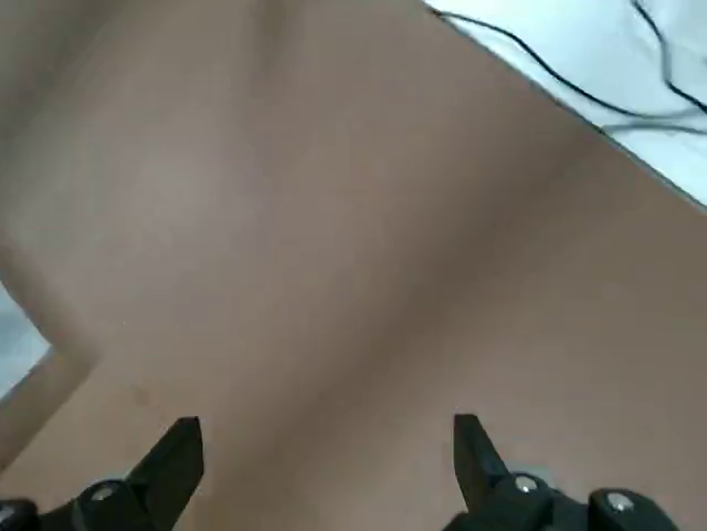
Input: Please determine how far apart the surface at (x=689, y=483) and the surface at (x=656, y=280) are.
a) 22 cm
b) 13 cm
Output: a)
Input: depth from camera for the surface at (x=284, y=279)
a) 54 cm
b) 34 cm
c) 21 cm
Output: a)
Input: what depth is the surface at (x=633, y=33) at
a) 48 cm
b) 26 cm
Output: a)
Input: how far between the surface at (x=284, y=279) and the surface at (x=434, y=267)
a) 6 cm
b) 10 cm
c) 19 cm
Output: c)
